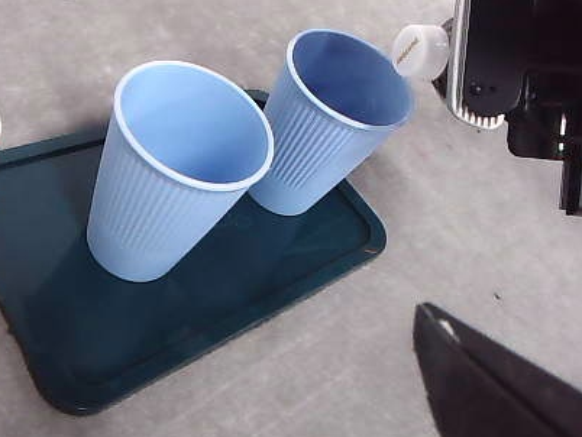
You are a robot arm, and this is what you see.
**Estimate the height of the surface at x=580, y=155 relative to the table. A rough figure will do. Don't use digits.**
One hundred sixty-eight millimetres

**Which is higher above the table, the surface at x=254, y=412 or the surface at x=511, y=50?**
The surface at x=511, y=50

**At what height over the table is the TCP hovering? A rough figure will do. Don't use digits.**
Two hundred twenty millimetres

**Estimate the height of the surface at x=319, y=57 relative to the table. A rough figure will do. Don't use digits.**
Ninety-five millimetres

